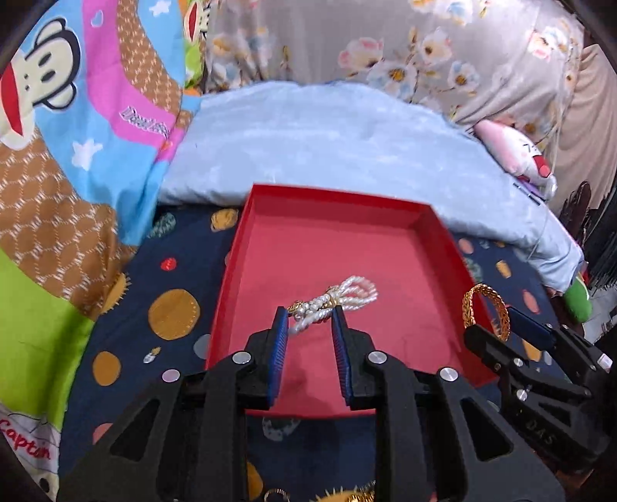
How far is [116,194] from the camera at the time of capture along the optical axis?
0.209m

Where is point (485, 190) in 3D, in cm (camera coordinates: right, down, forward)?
(42.2, -14.6, 44.0)

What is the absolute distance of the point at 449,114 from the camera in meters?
0.841

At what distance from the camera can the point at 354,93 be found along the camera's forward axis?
79.4 cm

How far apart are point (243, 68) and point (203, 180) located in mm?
829

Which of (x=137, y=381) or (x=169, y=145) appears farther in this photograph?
(x=169, y=145)

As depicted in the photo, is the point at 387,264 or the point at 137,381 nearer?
the point at 137,381

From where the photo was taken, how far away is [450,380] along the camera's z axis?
5.7 centimetres

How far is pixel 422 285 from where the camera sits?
256 mm

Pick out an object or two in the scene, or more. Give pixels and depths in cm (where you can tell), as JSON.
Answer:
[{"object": "bangle", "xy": [486, 309]}, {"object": "pale blue pillow", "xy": [327, 135], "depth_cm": 45.3}, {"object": "red tray", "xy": [424, 217], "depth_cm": 30.2}, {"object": "pearl bracelet", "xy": [339, 295]}]

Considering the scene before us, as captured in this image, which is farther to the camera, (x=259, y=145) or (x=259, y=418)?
(x=259, y=145)

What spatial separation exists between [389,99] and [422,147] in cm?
45.1

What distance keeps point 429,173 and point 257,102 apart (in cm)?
53.4

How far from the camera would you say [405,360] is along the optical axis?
0.623 feet

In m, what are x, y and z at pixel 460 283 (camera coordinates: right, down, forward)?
(0.167, 0.035, 0.222)

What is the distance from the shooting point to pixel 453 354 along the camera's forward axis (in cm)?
19.4

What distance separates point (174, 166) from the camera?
304 millimetres

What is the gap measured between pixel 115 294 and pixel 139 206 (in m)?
0.121
